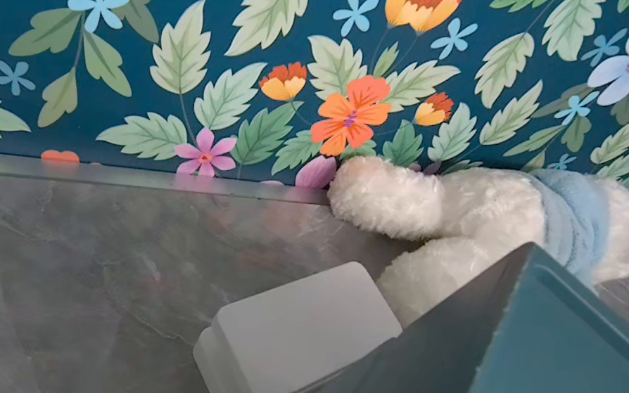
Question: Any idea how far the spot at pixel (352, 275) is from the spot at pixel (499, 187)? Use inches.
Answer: 6.5 in

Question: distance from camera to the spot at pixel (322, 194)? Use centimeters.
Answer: 50.8 cm

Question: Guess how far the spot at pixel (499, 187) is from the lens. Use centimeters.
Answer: 45.2 cm

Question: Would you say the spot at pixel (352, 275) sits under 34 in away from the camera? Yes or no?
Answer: yes

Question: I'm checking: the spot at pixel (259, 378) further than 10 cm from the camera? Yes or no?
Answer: yes

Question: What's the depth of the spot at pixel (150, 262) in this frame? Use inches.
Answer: 14.1 in

